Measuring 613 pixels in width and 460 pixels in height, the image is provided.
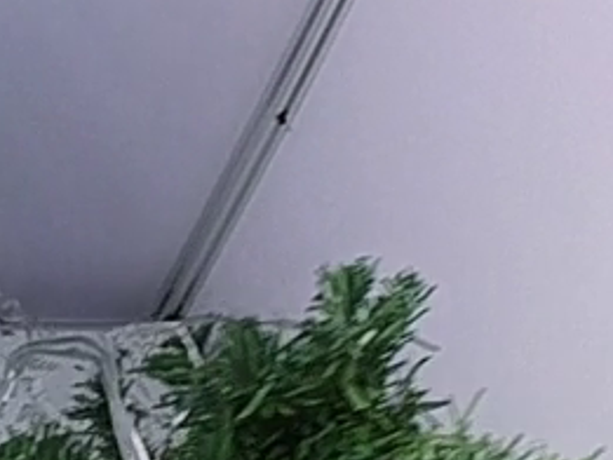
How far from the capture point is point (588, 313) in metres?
0.640

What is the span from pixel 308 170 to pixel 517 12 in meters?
0.287

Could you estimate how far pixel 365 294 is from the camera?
0.314 metres

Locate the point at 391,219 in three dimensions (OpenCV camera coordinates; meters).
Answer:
(0.083, -0.010, 0.788)

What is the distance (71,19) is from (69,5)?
0.048ft

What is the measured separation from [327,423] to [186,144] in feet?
2.046

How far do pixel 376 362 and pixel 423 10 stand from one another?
559 millimetres

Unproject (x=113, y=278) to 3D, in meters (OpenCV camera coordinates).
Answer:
(-0.223, 0.057, 0.913)

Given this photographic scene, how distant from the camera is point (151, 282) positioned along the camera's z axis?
95.7 cm

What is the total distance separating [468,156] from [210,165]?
0.307m

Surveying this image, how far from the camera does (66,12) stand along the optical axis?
2.220ft

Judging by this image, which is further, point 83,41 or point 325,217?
point 325,217

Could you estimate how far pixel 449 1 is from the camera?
746 mm

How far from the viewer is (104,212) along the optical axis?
2.771 ft

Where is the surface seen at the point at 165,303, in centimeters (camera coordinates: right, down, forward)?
(-17.4, 9.3, 98.3)

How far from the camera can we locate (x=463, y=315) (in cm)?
72.3

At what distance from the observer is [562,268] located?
0.659m

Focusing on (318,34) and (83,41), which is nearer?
(83,41)

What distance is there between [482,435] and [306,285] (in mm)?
260

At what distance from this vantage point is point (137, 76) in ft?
2.508
